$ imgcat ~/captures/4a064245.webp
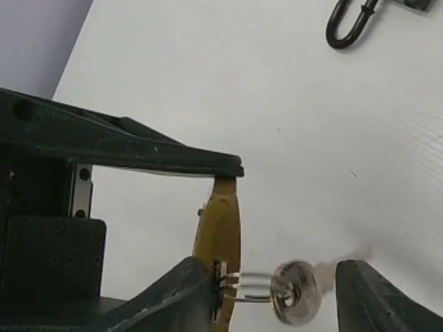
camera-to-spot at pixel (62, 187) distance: 25 cm
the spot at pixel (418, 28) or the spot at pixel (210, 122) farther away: The spot at pixel (210, 122)
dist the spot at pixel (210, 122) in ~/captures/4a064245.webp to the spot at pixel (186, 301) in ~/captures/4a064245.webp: 42 cm
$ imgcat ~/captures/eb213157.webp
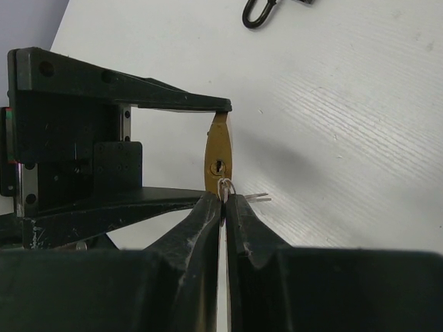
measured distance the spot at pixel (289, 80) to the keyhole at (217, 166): 21 cm
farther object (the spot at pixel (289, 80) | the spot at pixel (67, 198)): The spot at pixel (289, 80)
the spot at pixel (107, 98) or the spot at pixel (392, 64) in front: The spot at pixel (107, 98)
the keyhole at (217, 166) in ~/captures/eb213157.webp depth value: 18 cm
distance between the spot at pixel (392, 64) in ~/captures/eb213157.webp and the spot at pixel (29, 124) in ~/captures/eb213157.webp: 31 cm
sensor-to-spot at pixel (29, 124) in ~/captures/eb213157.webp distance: 17 cm
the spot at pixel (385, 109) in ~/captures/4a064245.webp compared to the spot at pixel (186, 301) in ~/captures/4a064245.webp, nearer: The spot at pixel (186, 301) in ~/captures/4a064245.webp
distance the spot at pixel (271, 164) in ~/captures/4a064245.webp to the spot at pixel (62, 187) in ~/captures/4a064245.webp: 24 cm
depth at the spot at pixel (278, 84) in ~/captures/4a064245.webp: 47 cm
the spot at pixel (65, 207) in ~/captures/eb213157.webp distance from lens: 19 cm
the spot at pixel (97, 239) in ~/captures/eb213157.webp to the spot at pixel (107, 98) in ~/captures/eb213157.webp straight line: 39 cm
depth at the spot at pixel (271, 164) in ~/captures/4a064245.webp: 45 cm
